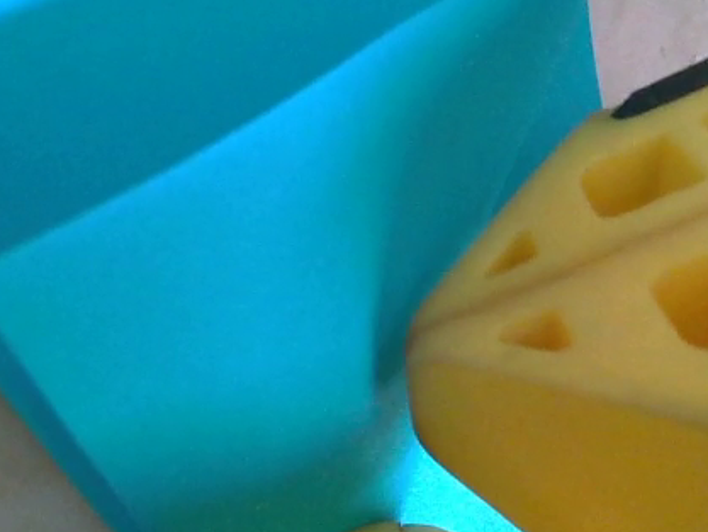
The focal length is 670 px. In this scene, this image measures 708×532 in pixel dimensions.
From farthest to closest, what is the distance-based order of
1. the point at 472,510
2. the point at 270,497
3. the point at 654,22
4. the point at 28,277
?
the point at 654,22 > the point at 472,510 > the point at 270,497 > the point at 28,277

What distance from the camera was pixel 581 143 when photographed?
73 mm

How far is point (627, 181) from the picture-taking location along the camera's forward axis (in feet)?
0.230

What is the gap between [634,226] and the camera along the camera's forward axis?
6.0 cm

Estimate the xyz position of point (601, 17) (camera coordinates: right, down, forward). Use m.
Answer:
(0.042, -0.041, 0.112)

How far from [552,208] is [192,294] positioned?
0.037 metres

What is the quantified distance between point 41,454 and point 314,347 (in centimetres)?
2.6

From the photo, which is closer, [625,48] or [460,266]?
[460,266]

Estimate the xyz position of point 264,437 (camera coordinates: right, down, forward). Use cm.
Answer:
(-0.8, 1.6, 6.3)

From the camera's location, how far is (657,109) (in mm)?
71

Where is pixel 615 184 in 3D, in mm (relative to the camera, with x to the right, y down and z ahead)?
(28, -9, 70)

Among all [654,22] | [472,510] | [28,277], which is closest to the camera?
[28,277]

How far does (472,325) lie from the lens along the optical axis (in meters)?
0.060

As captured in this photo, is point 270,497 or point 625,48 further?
point 625,48

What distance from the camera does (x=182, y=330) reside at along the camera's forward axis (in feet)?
0.173

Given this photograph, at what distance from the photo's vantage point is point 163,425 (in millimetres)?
56

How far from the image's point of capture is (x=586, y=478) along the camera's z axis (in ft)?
0.168

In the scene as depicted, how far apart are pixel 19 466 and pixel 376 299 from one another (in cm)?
3.5

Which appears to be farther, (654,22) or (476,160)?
(654,22)

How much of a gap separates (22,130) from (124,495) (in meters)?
0.030

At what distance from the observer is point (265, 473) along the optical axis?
6.5cm

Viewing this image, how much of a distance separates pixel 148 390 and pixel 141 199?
0.015 m
